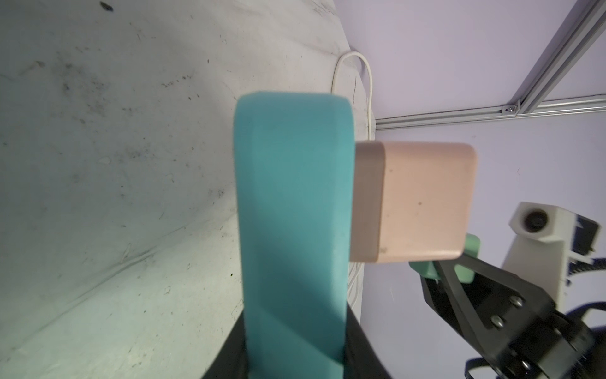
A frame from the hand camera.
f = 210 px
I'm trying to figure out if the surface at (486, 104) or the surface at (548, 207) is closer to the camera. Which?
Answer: the surface at (548, 207)
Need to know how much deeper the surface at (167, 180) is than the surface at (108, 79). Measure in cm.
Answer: 2.8 cm
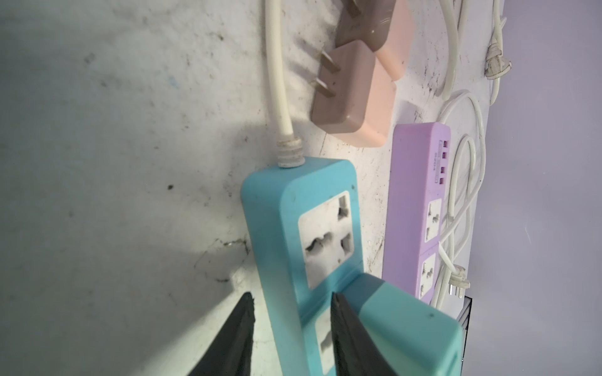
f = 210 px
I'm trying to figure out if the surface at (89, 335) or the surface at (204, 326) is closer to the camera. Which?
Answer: the surface at (89, 335)
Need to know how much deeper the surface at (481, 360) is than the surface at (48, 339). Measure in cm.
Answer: 47.0 cm
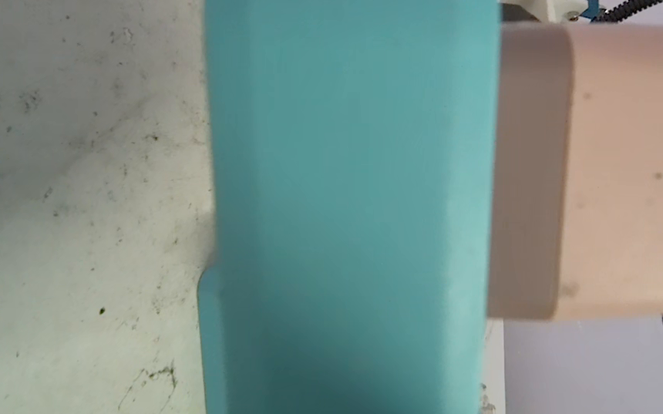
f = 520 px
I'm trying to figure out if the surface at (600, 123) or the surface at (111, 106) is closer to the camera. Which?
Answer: the surface at (600, 123)
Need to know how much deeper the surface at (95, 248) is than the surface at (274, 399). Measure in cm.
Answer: 12.1 cm
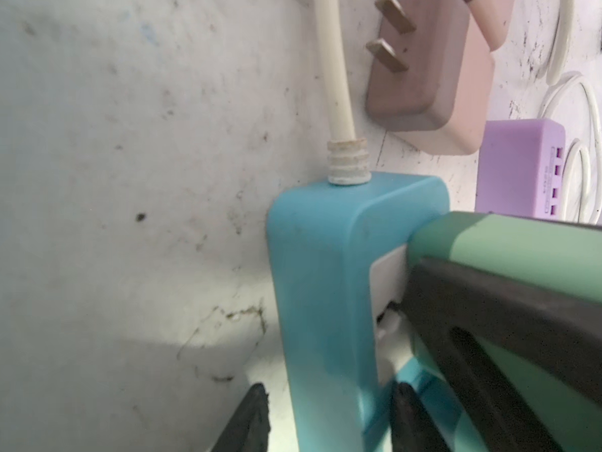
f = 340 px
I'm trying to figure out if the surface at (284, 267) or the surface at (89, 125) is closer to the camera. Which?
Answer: the surface at (89, 125)
